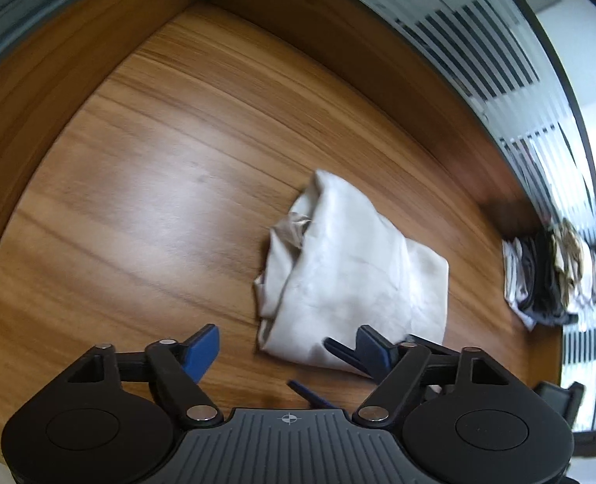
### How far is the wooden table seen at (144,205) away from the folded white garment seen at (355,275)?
Roughly 7.5 inches

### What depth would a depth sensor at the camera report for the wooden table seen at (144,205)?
Roughly 8.4 inches

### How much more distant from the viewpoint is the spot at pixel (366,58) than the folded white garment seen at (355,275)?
Roughly 5.8 inches

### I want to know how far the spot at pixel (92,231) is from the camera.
Roughly 7.2 inches

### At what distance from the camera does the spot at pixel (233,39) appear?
Roughly 12.6 inches

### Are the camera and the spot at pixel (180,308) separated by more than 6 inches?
Yes

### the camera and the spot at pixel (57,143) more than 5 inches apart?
Yes

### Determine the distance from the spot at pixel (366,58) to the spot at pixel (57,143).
Roughly 17.5 inches

